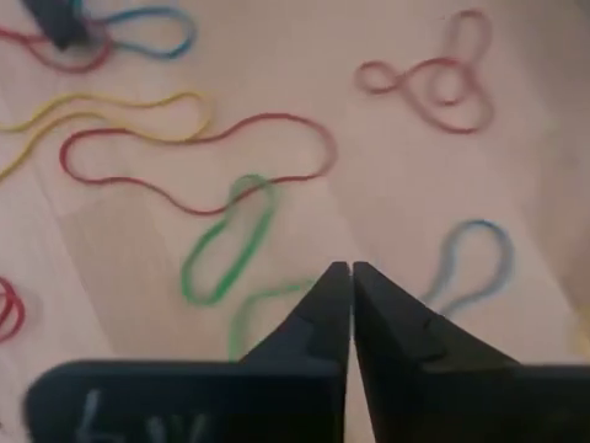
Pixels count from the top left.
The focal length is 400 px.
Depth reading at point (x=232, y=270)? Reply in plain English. About 212 mm.
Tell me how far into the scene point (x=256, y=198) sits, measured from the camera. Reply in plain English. That's 218 mm.
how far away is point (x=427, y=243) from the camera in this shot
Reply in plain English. About 218 mm from the camera.
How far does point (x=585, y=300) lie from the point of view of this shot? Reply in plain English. It's about 216 mm away.
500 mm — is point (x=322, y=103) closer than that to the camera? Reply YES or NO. YES
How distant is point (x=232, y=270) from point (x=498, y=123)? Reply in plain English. Just about 173 mm.
